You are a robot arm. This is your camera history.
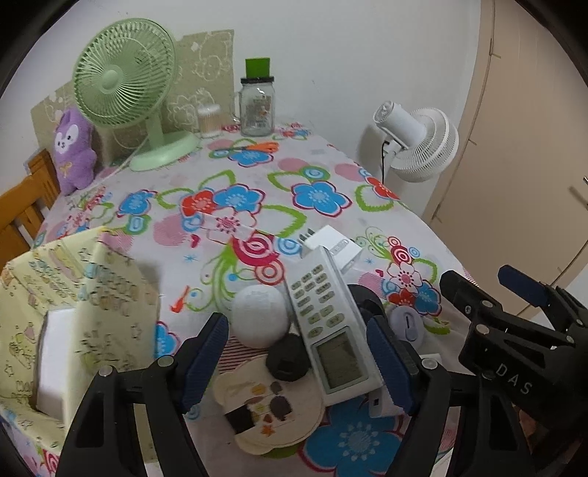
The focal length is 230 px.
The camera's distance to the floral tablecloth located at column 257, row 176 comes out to 33.2 centimetres.
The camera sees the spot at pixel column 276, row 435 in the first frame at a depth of 11.9 centimetres.
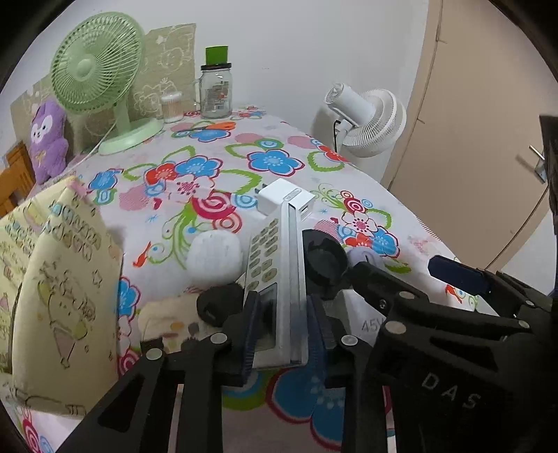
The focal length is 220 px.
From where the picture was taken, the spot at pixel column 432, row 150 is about 82.1 centimetres away.
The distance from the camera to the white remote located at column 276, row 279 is 12.1 centimetres.
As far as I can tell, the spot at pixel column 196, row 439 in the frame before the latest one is 11.4 centimetres from the camera.
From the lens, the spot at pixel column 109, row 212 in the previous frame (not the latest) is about 27.1 centimetres away.
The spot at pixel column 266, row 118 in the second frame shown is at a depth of 44.4 centimetres.
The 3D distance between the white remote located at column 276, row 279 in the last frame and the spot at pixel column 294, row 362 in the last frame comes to 4.8 centimetres.
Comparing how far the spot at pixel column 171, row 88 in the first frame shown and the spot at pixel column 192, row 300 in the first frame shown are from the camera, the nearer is the spot at pixel column 192, row 300 in the first frame shown.
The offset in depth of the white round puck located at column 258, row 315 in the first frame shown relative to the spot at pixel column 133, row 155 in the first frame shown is -20.0 centimetres.
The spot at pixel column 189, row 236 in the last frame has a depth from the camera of 19.3 centimetres.
